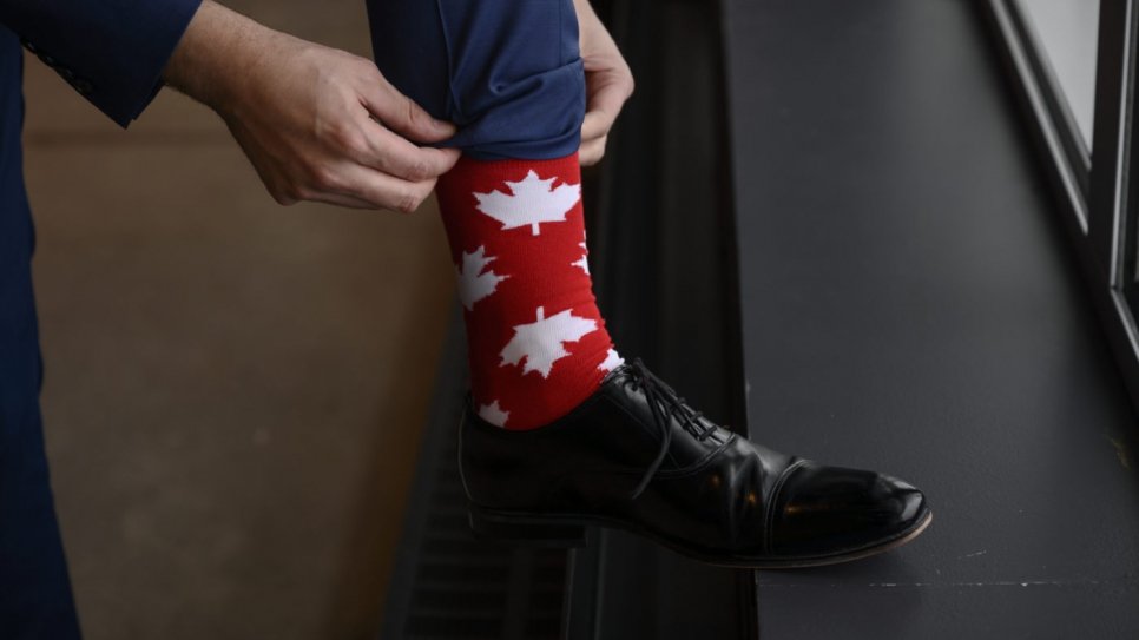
> Give me the longest visible dimension of the shoe heel at (525, 529).
a) 23.1 cm
b) 13.2 cm
c) 4.3 cm
d) 7.5 cm
d) 7.5 cm
> Measure how far the shoe sole at (578, 526) and the shoe heel at (525, 529) are from each other.
a) 9.3 cm
b) 18.2 cm
c) 4.7 cm
d) 35.8 cm
c) 4.7 cm
> Does the red sock at (524, 288) have a width larger than 20 cm?
a) Yes
b) No
b) No
> 14 cm of clearance, enough for the black leather dress shoe at (676, 485)?
a) Yes
b) No
a) Yes
> The shoe toe cap at (842, 510) is how far from the camera?
a) 486.7 cm
b) 300.5 cm
c) 114.5 cm
d) 185.5 cm
c) 114.5 cm
> What's the camera depth reading for the red sock at (524, 288)?
a) 30.9 cm
b) 47.8 cm
c) 114.5 cm
d) 74.0 cm
c) 114.5 cm
> Longest visible extent of the black leather dress shoe at (676, 485)?
a) 18.4 cm
b) 11.7 cm
c) 28.9 cm
c) 28.9 cm
> What is the true length of the shoe toe cap at (842, 510), not its size in pixels?
a) 13.6 cm
b) 20.0 cm
c) 9.3 cm
c) 9.3 cm
